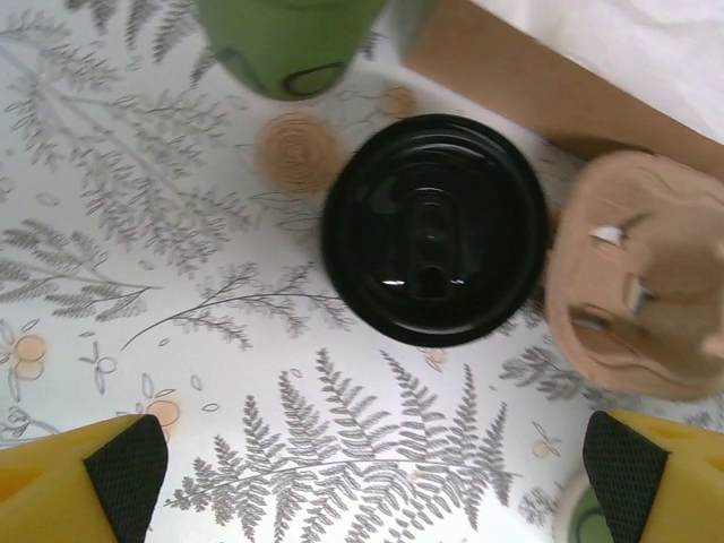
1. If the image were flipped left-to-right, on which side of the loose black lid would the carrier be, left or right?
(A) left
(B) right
(A)
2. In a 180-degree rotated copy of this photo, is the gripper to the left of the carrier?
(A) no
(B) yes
(A)
